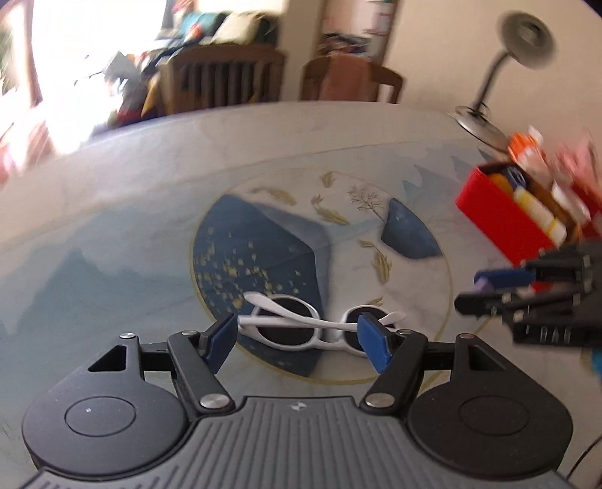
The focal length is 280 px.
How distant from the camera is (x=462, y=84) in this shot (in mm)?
770

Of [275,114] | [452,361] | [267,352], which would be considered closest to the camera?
[452,361]

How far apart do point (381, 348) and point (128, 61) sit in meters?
2.44

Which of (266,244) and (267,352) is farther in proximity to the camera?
(266,244)

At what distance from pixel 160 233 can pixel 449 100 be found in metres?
1.08

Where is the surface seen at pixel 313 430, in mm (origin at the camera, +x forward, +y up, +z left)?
(50, -37, -3)

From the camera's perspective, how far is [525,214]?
24.8 cm

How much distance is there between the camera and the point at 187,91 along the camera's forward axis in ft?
2.91

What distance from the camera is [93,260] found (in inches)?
7.93

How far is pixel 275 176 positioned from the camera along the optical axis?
1.022 ft

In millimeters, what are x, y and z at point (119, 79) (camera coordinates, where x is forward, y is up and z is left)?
(1501, 1282, 1343)

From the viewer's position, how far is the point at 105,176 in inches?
10.92

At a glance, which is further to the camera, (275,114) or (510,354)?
(275,114)

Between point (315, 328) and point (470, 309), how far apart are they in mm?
117

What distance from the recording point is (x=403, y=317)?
214 mm

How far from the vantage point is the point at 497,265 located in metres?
0.28

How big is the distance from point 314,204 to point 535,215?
1.083ft

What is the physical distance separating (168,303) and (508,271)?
0.887 ft

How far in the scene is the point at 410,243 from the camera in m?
0.27

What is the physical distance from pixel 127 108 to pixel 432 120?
2.15 meters

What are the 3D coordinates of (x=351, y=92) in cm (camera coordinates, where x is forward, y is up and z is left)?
(90.4, 57.8, -19.4)

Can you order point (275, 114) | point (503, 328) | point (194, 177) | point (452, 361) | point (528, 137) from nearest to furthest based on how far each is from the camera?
point (452, 361) → point (503, 328) → point (194, 177) → point (275, 114) → point (528, 137)

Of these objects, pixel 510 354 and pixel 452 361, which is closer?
pixel 452 361
